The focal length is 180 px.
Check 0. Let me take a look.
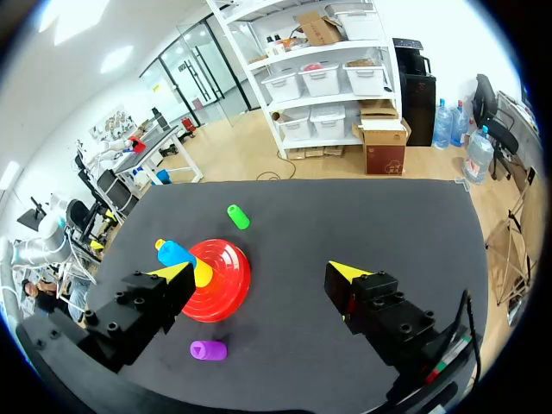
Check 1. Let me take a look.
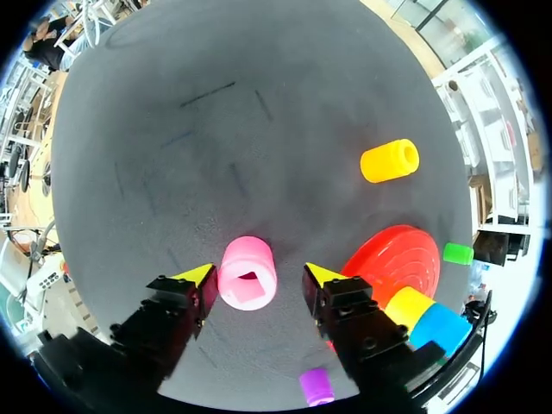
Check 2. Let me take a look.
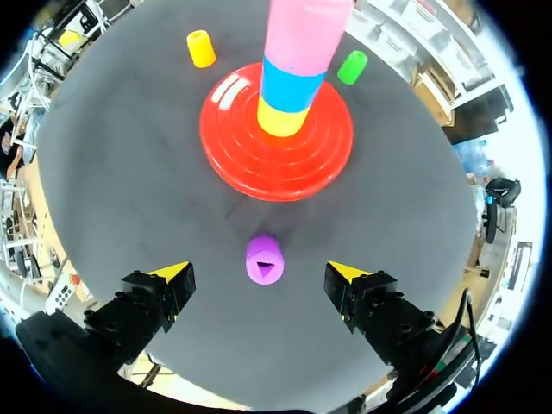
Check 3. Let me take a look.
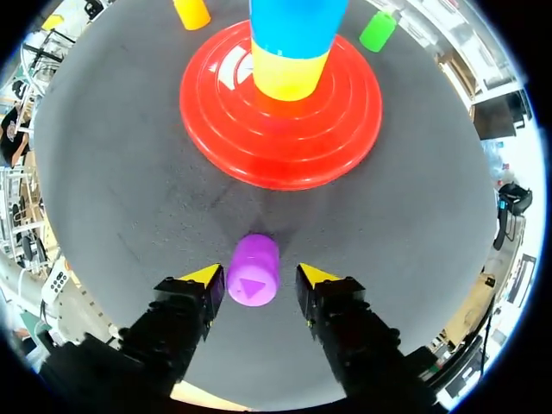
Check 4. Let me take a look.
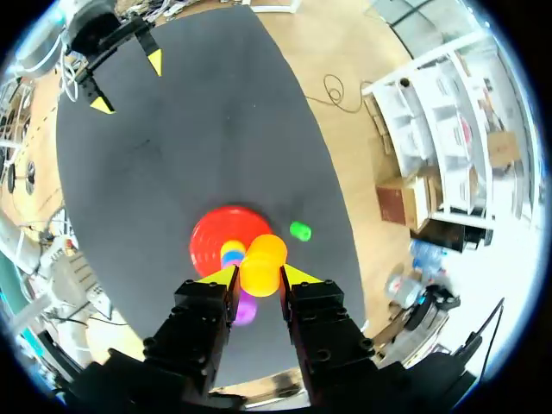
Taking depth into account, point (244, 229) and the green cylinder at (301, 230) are eleven centimetres apart.
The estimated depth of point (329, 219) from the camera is thirty-nine centimetres.
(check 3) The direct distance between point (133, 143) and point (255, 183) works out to thirteen centimetres.
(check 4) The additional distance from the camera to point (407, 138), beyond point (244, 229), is seventy-six centimetres.
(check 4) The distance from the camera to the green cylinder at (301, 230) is thirty-four centimetres.
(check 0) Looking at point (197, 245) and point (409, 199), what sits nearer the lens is point (409, 199).
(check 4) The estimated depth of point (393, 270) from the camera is one hundred forty-nine centimetres.
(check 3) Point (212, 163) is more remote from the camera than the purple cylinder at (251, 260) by four centimetres.
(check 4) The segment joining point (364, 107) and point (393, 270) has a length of one hundred sixty-five centimetres.
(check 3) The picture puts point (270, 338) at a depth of sixteen centimetres.
